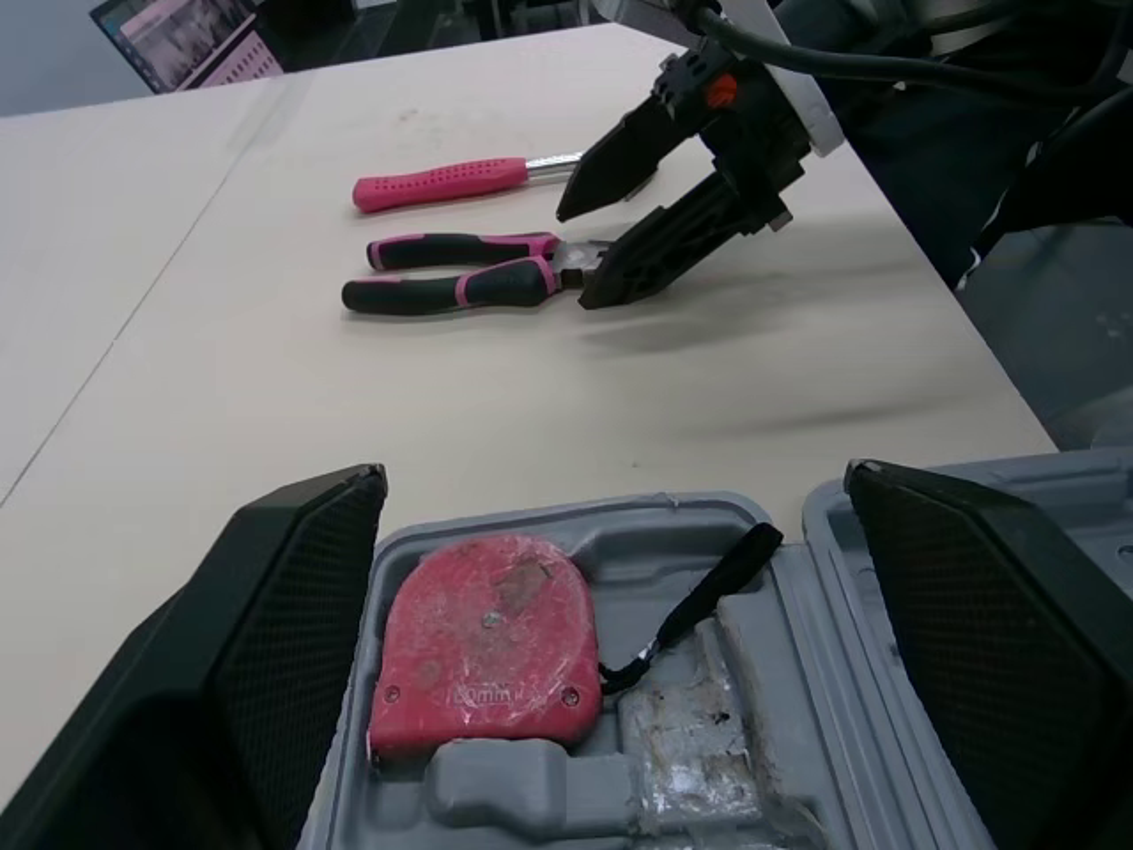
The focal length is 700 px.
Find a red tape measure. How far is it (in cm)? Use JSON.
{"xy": [487, 640], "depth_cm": 19.3}
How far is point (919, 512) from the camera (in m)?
0.082
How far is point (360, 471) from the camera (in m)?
0.093
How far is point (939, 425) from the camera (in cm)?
24.1
